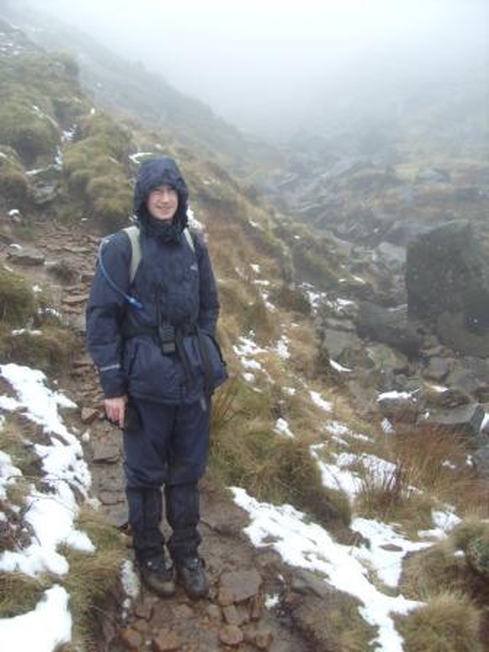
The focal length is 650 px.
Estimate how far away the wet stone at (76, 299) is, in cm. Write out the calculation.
Edges: (61, 301), (87, 298)
True span: about 34.1 cm
Span in pixels = sqrt((87 - 61)^2 + (301 - 298)^2) = 26 px
Distance = focal length * true span / span in pixels = 650 * 34.1 / 26 = 852.5 cm
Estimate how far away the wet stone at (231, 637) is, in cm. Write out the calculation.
Edges: (218, 636), (243, 636)
True span: about 16.8 cm
Span in pixels = 243 - 218 = 25 px
Distance = focal length * true span / span in pixels = 650 * 16.8 / 25 = 436.8 cm
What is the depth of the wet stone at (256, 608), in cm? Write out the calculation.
Edges: (257, 595), (257, 619)
True span: about 17.4 cm
Span in pixels = 619 - 595 = 24 px
Distance = focal length * true span / span in pixels = 650 * 17.4 / 24 = 471.2 cm
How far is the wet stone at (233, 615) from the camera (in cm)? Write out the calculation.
Edges: (231, 604), (237, 626)
True span: about 15.6 cm
Span in pixels = sqrt((237 - 231)^2 + (626 - 604)^2) = 23 px
Distance = focal length * true span / span in pixels = 650 * 15.6 / 23 = 440.9 cm
